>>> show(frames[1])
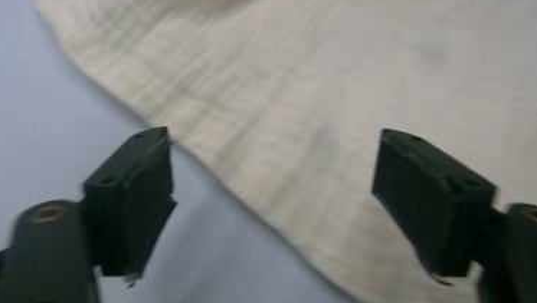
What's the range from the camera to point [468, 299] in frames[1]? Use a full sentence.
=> Measured from the camera, point [468, 299] in frames[1] is 12.0 cm away.
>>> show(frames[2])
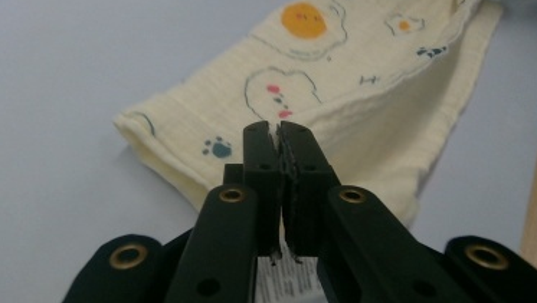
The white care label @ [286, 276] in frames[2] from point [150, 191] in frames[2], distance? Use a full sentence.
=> A straight line from the white care label @ [286, 276] in frames[2] to point [150, 191] in frames[2] would be 8.7 cm long.
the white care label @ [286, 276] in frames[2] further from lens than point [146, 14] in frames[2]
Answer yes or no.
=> no
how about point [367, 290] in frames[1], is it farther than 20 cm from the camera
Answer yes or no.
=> no
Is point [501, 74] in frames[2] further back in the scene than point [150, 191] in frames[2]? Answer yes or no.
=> yes
